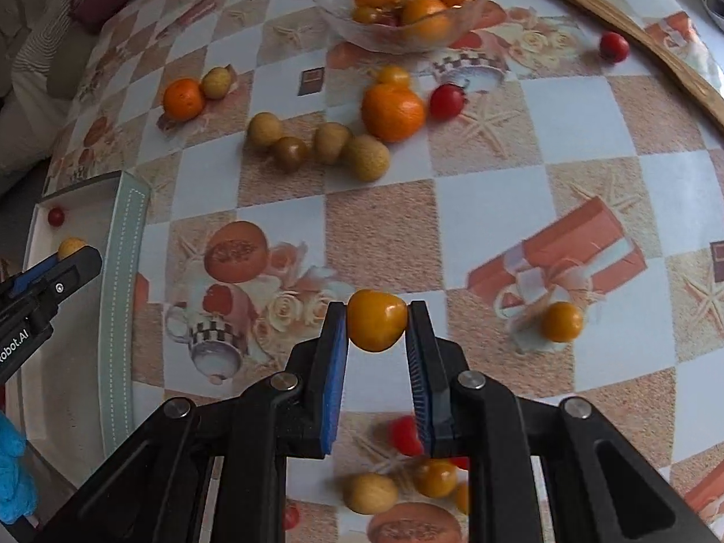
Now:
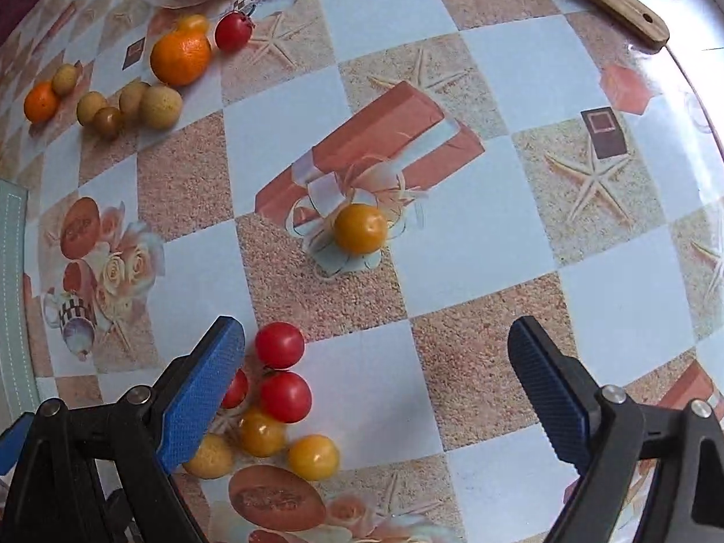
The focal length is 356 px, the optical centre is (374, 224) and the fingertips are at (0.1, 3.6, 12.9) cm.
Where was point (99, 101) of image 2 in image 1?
[278, 126]
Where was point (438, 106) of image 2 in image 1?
[620, 225]
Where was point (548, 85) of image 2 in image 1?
[692, 216]
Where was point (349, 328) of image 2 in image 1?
[529, 396]
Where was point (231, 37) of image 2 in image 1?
[446, 107]
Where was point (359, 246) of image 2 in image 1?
[560, 336]
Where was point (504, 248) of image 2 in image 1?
[646, 346]
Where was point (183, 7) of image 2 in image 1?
[379, 52]
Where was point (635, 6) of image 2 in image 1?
out of view
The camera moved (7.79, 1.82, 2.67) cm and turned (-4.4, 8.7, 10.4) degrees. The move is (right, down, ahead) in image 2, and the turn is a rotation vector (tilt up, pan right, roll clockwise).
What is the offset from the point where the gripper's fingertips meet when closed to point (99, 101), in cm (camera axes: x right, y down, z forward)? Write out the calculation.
Match in image 1: (278, 126)
Lens distortion: too large to triangulate
Depth by eye ≈ 17.4 cm
Right of the camera ≈ -18.4 cm
Down from the camera ≈ -8.3 cm
From the fingertips = (right, down, depth) - fingertips = (-18.4, -8.3, 17.4) - (0.1, 3.6, 12.9) = (-18.5, -11.9, 4.5) cm
Between the fingers? no
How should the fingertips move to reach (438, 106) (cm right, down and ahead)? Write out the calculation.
Match in image 1: (620, 225)
Lens distortion: too large to triangulate
Depth by eye ≈ 15.4 cm
Right of the camera ≈ 2.9 cm
Down from the camera ≈ -5.4 cm
From the fingertips = (right, down, depth) - fingertips = (2.9, -5.4, 15.4) - (0.1, 3.6, 12.9) = (2.8, -9.0, 2.5) cm
Between the fingers? no
